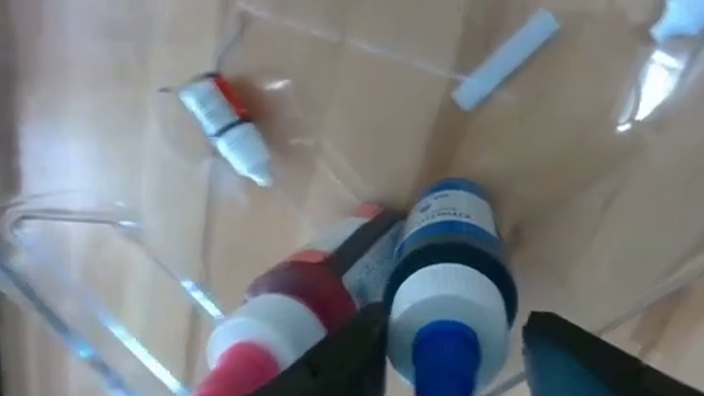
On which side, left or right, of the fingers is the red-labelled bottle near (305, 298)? Left
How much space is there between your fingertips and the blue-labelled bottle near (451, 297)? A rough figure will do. 2 cm
